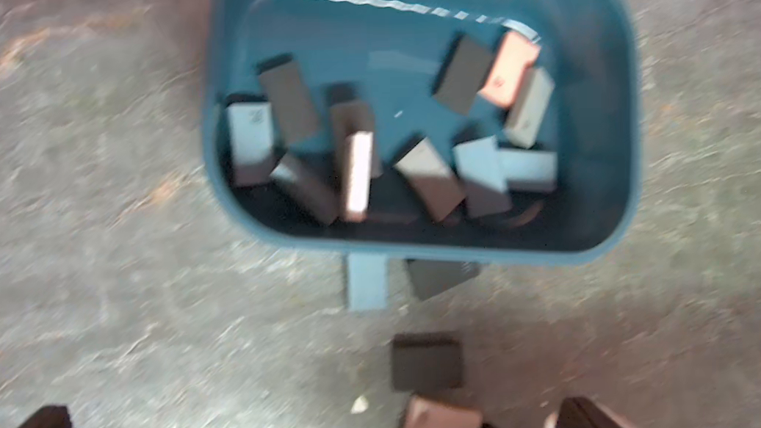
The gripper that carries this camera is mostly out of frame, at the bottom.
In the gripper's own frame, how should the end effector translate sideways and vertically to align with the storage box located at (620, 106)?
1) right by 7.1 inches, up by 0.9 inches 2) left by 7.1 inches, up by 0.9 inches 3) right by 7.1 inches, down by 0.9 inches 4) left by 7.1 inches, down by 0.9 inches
3
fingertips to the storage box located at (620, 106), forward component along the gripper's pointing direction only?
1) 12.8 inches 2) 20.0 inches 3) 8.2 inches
3
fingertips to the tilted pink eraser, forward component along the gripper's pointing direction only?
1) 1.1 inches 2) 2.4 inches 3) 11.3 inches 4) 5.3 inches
4
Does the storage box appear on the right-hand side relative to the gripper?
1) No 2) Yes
2
